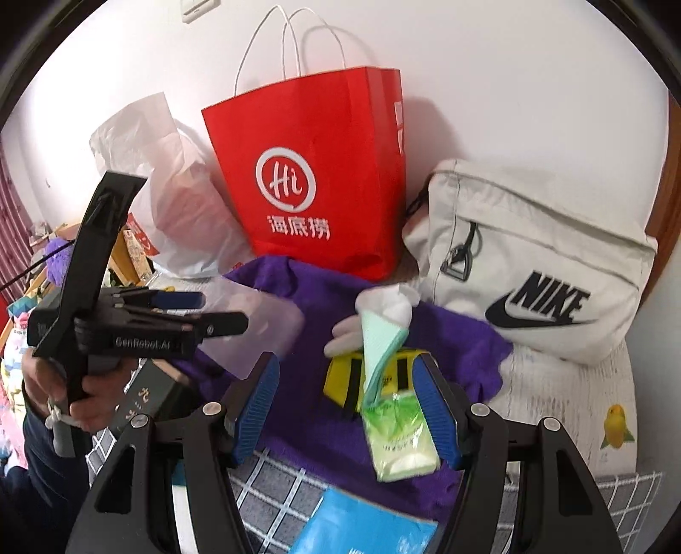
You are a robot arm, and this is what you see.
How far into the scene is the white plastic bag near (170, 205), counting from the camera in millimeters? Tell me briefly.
Maybe 306 millimeters.
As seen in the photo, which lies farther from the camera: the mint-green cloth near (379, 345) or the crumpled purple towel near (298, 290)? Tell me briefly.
That's the crumpled purple towel.
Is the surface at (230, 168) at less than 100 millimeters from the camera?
no
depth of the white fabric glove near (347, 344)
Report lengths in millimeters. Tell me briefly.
258 millimeters, roughly.
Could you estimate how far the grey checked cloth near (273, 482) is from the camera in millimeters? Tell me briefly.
It's roughly 196 millimeters from the lens.
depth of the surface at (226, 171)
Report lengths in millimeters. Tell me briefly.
Maybe 306 millimeters.
